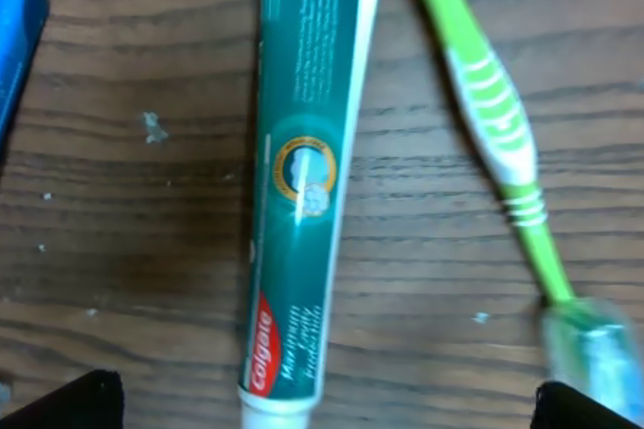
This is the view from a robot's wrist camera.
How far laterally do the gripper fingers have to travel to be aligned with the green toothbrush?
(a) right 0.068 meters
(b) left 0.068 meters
(a)
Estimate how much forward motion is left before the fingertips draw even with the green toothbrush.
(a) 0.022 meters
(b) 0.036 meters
(a)
